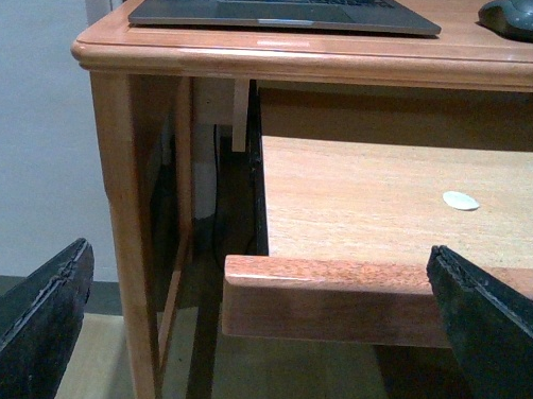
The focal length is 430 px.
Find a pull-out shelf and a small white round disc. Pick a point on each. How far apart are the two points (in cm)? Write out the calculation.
Pull-out shelf: pixel (382, 217), depth: about 29.2 cm
Small white round disc: pixel (462, 201), depth: about 31.2 cm
Gap in the image plane: about 6.8 cm
Depth gap = 31.2 - 29.2 = 2.0 cm
Distance = sqrt(gap in the image plane^2 + depth gap^2) = sqrt(6.8^2 + 2.0^2) = 7.1 cm
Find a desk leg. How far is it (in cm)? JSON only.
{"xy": [130, 228], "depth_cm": 46.3}
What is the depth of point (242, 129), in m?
0.407
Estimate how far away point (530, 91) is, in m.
0.356
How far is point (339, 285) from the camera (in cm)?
21.5
